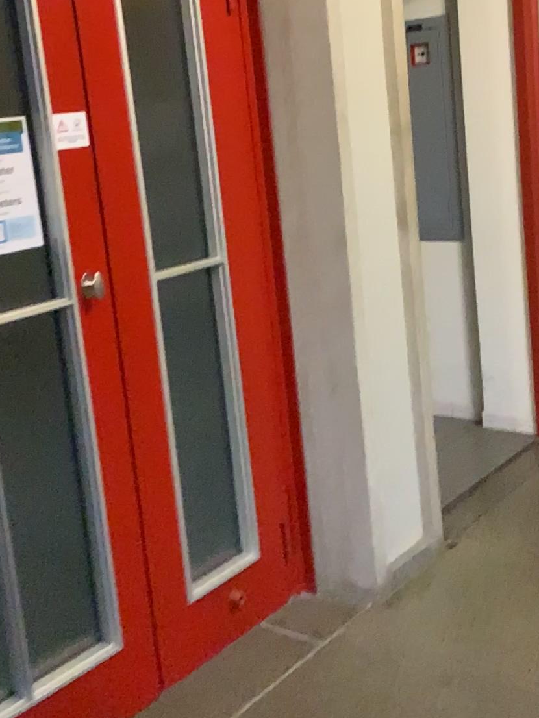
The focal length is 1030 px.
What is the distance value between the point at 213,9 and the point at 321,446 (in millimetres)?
1280

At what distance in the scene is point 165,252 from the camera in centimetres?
315

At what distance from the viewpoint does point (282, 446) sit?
3041 mm

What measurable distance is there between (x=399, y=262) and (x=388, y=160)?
12.3 inches

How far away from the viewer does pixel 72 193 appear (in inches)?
94.6

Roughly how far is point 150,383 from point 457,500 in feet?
5.37

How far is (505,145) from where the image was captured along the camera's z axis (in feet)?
13.4

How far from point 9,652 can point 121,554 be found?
1.14 ft

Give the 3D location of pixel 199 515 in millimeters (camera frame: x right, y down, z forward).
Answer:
(-199, 440, 2977)

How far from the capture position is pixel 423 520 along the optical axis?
3.34 metres

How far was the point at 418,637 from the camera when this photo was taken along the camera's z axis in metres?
2.91

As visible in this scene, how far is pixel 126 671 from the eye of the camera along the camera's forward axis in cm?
267

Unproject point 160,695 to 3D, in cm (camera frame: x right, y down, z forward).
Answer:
(-28, 86, 273)

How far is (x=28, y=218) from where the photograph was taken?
92.1 inches

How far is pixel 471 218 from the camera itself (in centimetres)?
432

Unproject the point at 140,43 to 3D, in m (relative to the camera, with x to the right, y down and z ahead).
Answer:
(-0.35, -0.84, 2.70)
